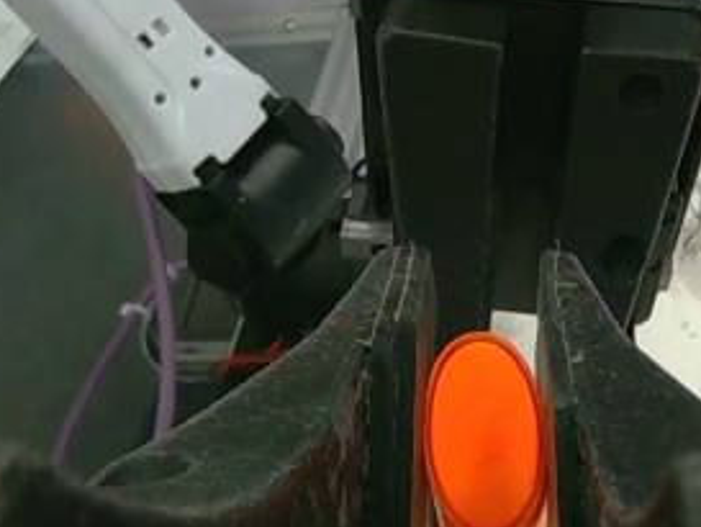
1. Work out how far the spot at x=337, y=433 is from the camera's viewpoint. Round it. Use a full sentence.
The spot at x=337, y=433 lies at roughly 9cm from the camera.
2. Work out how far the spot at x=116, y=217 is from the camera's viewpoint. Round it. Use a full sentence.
The spot at x=116, y=217 lies at roughly 73cm from the camera.
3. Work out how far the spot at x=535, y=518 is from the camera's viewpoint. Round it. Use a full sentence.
The spot at x=535, y=518 lies at roughly 12cm from the camera.
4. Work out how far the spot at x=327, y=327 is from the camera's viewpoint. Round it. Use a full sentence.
The spot at x=327, y=327 lies at roughly 11cm from the camera.
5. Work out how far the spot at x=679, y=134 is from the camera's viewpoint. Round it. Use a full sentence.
The spot at x=679, y=134 lies at roughly 17cm from the camera.
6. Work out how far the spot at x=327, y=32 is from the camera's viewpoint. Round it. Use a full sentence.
The spot at x=327, y=32 lies at roughly 81cm from the camera.
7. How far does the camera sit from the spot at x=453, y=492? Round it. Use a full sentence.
The estimated depth of the spot at x=453, y=492 from the camera is 12cm.
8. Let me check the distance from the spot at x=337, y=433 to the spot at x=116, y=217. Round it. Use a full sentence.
The spot at x=337, y=433 and the spot at x=116, y=217 sit about 66cm from each other.
